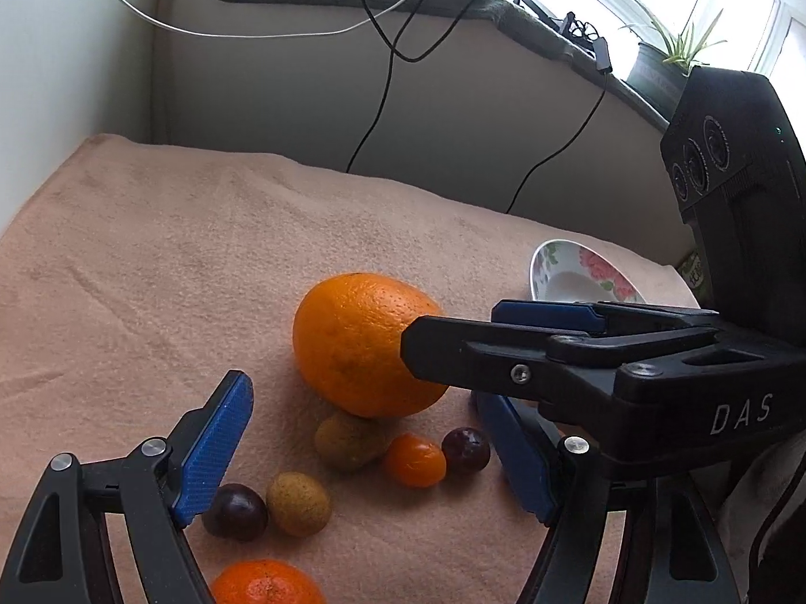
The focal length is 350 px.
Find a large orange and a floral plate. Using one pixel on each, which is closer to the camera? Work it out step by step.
Large orange: at (352, 319), depth ≈ 12.6 cm
Floral plate: at (567, 272), depth ≈ 26.0 cm
Comparison: 12.6 < 26.0
Closer to the camera: large orange
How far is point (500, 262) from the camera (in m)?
0.268
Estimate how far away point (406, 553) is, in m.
0.118
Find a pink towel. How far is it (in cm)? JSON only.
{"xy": [154, 270], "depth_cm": 17.0}
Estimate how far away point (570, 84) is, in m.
0.346
